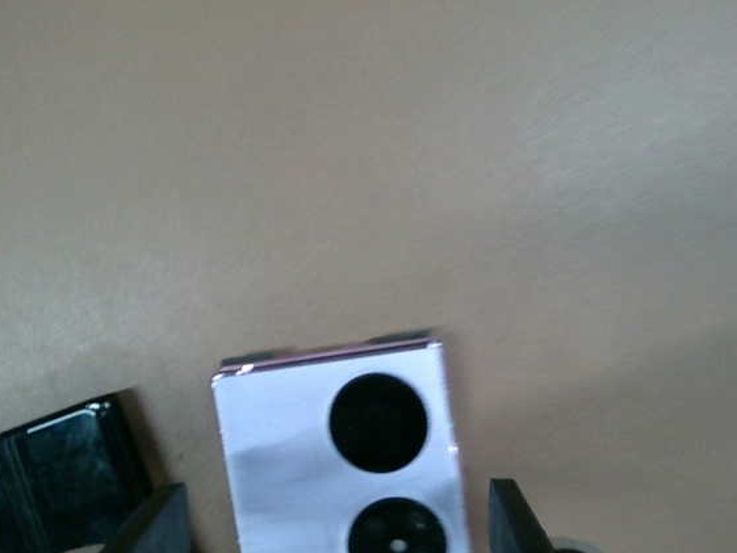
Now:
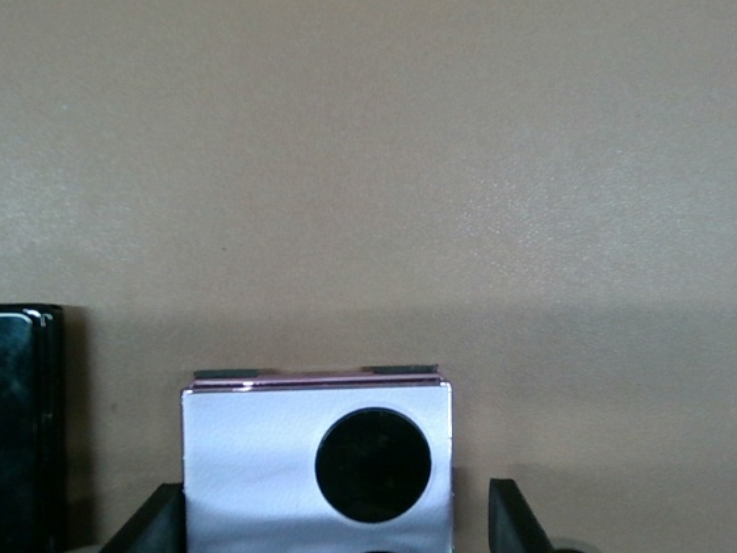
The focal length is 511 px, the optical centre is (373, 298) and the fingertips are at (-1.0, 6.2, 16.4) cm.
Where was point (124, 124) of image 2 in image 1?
[109, 234]
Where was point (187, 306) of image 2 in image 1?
[207, 360]
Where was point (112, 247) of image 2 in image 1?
[135, 334]
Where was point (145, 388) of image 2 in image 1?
[198, 436]
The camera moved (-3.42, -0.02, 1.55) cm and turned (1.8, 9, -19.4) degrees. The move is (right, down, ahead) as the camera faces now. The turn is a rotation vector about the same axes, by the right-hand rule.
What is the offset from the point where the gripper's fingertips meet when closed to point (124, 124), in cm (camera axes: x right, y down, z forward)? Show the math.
In image 1: (109, 234)
Lens distortion: small
With the camera's turn undone = (109, 234) rotated by (-1.8, -9, 19.4) degrees = (40, 139)
Disparity in x = 40 − 124 = -84 px
Pixels from centre = 40 − 373 = -333 px
Depth = (focal length × move right − pixels from centre × move ahead) ÷ disparity = (511 × (-3.42) − (-333) × 1.55) ÷ (-84) = (-1747.62 − (-516.15)) ÷ (-84) = -1231.47 ÷ (-84) = 14.7 cm
Right of the camera = (x − centre x) × depth ÷ focal length = (124 − 373) × 14.7 ÷ 511 = -7.2 cm
Down from the camera = (y − centre y) × depth ÷ focal length = (124 − 298) × 14.7 ÷ 511 = -5.0 cm
Offset = (right, down, depth) − fingertips = (-7.2, -5.0, 14.7) − (-1.0, 6.2, 16.4) = (-6.2, -11.2, -1.7) cm
Would the fingertips close on that exact spot? no
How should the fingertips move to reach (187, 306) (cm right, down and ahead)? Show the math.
In image 1: (207, 360)
Lens distortion: small
With the camera's turn undone = (207, 360) rotated by (-1.8, -9, 19.4) degrees = (98, 304)
Disparity in x = 98 − 187 = -89 px
Pixels from centre = 98 − 373 = -275 px
Depth = (focal length × move right − pixels from centre × move ahead) ÷ disparity = (511 × (-3.42) − (-275) × 1.55) ÷ (-89) = (-1747.62 − (-426.25)) ÷ (-89) = -1321.37 ÷ (-89) = 14.8 cm
Right of the camera = (x − centre x) × depth ÷ focal length = (187 − 373) × 14.8 ÷ 511 = -5.4 cm
Down from the camera = (y − centre y) × depth ÷ focal length = (306 − 298) × 14.8 ÷ 511 = 0.2 cm
Offset = (right, down, depth) − fingertips = (-5.4, 0.2, 14.8) − (-1.0, 6.2, 16.4) = (-4.4, -6.0, -1.6) cm
Would the fingertips close on that exact spot? no
